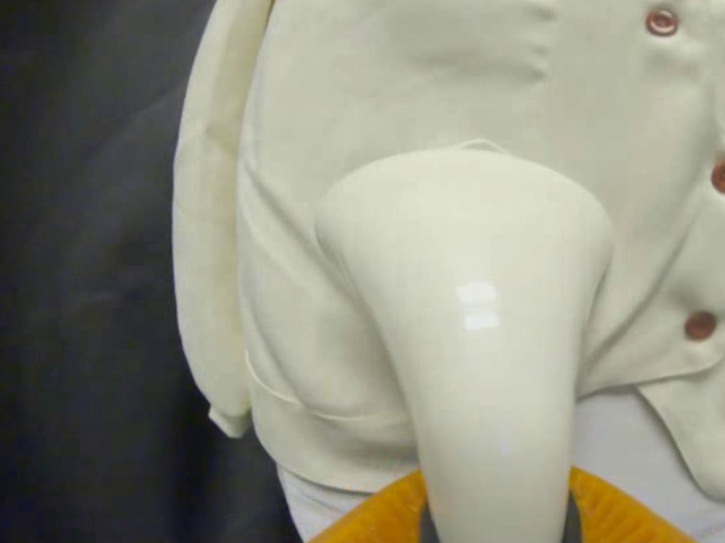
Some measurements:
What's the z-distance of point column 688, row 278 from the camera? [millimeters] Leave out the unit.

136

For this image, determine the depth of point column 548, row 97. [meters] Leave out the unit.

0.134

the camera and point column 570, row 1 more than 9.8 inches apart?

no

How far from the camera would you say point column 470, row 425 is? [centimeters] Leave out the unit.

9.6

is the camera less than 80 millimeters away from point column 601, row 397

no

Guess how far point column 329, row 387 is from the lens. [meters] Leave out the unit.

0.178

